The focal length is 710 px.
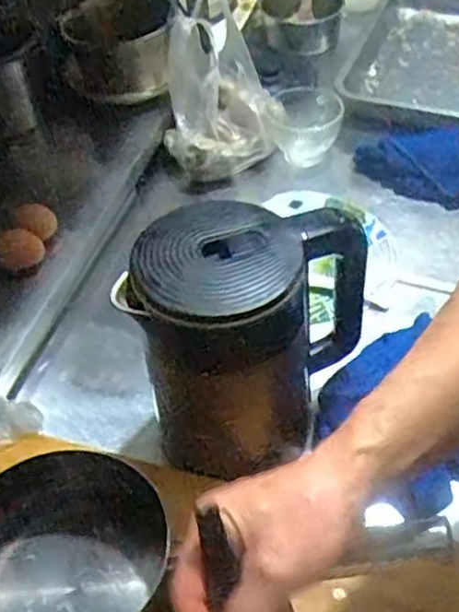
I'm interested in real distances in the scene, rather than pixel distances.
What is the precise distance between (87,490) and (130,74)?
0.650 meters

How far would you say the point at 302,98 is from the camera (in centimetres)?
104.5

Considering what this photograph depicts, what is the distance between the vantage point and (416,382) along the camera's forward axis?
1.368 ft

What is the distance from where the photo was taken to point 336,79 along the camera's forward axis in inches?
42.76

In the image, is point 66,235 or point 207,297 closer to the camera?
point 207,297

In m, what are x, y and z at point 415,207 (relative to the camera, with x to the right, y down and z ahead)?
(0.241, -0.127, 0.925)

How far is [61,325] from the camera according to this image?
79.5cm

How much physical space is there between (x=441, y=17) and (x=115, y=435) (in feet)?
3.432

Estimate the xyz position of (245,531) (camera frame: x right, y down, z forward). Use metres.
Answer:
(0.009, 0.121, 0.374)

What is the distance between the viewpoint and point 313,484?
1.282ft

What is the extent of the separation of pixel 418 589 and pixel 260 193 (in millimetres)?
570

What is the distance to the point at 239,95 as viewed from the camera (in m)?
1.004

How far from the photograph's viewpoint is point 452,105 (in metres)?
1.093

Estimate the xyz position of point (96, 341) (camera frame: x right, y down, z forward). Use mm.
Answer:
(-148, 41, 803)

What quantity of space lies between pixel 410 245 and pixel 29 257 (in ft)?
1.464

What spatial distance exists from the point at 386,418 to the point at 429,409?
26 mm

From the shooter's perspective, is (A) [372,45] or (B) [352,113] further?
(A) [372,45]

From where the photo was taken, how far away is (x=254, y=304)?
0.504 metres

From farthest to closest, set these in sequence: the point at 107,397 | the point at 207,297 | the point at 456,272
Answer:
the point at 456,272
the point at 107,397
the point at 207,297

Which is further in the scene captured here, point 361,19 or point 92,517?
point 361,19

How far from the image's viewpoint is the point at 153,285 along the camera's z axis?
0.519m

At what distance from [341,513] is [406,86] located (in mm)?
923

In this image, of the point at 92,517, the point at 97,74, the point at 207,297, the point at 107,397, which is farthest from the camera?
the point at 97,74
